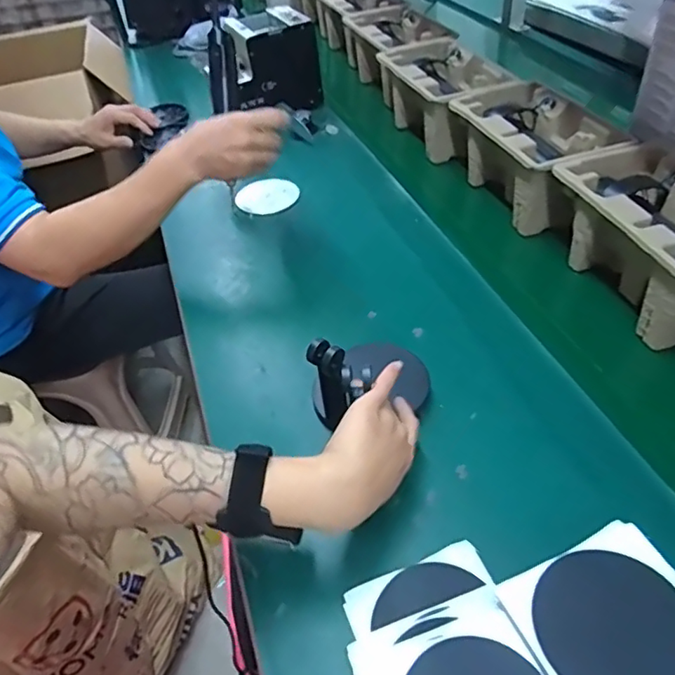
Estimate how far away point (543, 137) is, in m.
0.702
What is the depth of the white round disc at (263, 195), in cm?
83.1
